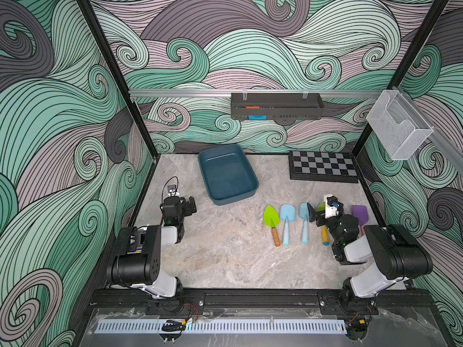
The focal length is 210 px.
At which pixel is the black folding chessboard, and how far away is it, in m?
(319, 166), 1.125 m
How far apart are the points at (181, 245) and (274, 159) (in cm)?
66.6
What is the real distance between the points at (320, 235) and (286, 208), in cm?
18.6
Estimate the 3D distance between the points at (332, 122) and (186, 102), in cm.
75.8
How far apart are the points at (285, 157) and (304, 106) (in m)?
0.343
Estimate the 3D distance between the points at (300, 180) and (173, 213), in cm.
66.6
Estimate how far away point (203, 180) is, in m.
1.030
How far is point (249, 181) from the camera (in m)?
1.098
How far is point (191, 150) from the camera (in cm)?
126.6
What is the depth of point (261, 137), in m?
1.203
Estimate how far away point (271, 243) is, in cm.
89.5
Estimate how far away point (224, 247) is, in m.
0.883
